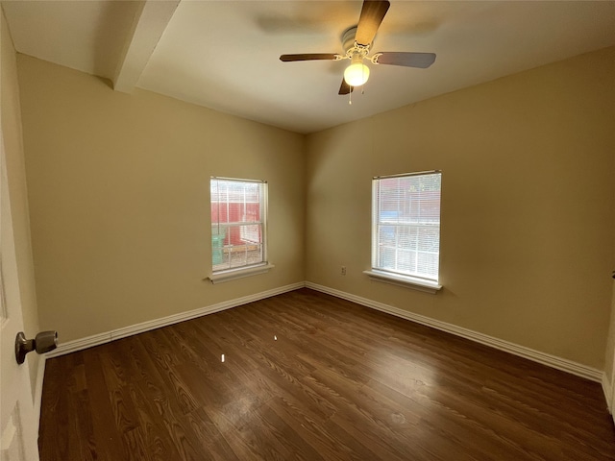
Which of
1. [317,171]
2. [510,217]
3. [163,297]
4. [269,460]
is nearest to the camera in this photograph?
[269,460]

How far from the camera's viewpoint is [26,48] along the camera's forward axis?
2049mm

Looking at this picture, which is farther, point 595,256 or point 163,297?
point 163,297

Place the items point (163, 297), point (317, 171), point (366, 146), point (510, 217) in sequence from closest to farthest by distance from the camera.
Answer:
1. point (510, 217)
2. point (163, 297)
3. point (366, 146)
4. point (317, 171)

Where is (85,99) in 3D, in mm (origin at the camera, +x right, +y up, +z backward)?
(-2045, 1206, -2410)

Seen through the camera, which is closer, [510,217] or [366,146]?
[510,217]

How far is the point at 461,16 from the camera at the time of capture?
66.4 inches

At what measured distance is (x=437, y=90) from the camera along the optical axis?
8.96 ft

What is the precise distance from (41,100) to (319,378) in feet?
10.7

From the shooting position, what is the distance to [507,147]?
95.5 inches

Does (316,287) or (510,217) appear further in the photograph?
(316,287)

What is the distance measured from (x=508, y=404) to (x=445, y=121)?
258 centimetres

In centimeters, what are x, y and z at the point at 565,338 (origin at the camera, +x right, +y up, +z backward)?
(218, -91, -221)

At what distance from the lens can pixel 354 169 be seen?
368 centimetres

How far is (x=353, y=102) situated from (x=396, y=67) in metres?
0.80

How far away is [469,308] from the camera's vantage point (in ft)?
8.91

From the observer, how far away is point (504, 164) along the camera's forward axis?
2.45 meters

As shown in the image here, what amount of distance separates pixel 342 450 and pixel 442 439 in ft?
1.99

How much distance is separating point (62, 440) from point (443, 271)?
3.32 m

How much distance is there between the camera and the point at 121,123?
8.58ft

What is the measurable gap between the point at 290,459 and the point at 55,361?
2.27 m

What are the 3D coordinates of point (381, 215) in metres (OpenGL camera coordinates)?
(0.98, 0.20, -3.48)

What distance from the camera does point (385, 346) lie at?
2.58m
